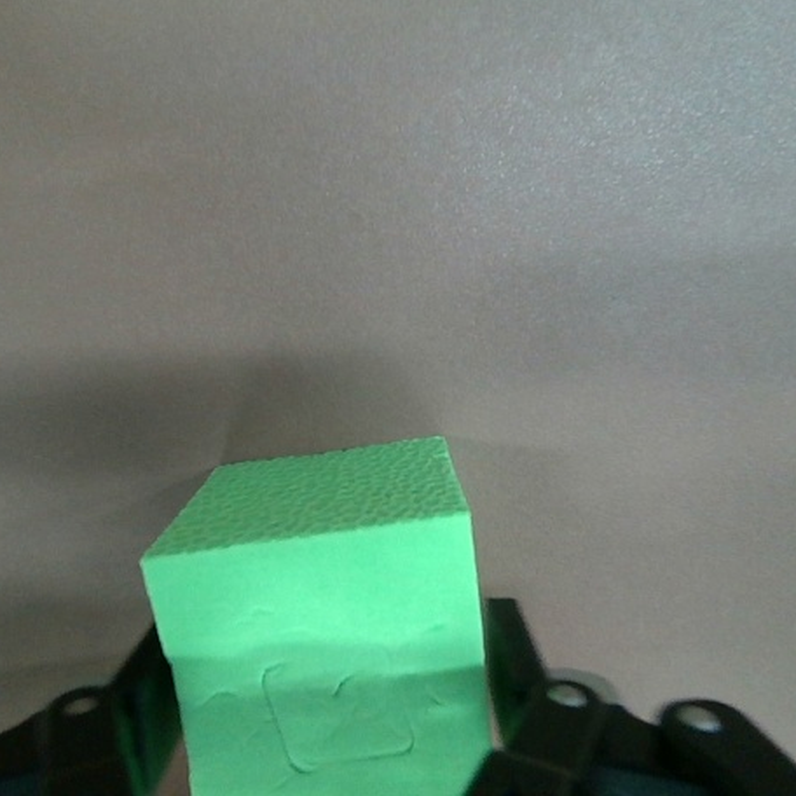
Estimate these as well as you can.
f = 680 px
The gripper-frame move from the fingertips to the green block near (315, 587) is 2 mm to the left, 28 mm up and 41 mm back.
